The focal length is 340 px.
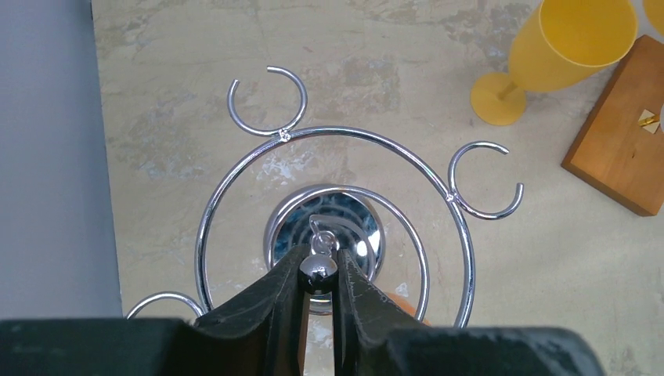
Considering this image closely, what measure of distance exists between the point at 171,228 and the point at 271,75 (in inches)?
9.25

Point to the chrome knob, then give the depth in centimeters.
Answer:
(317, 268), 10.6 centimeters

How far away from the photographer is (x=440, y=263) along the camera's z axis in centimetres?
41.5

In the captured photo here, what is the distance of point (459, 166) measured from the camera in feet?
1.423

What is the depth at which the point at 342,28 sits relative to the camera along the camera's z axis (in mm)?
460

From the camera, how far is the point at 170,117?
43.9 cm

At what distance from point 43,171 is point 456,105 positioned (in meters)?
0.496

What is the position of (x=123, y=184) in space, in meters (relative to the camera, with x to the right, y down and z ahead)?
(-0.272, -0.008, 0.425)

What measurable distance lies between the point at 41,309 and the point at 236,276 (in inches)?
7.44

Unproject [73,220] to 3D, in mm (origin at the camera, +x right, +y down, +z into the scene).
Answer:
(-311, 35, 391)

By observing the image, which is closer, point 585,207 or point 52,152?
point 52,152

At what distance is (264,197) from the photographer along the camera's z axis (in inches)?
16.71

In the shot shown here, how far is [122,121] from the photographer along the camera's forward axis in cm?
43.7

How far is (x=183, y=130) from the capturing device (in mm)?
436

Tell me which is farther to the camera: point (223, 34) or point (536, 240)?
point (223, 34)

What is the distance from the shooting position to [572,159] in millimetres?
416

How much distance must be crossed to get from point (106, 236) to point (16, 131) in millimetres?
146

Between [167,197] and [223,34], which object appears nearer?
[167,197]
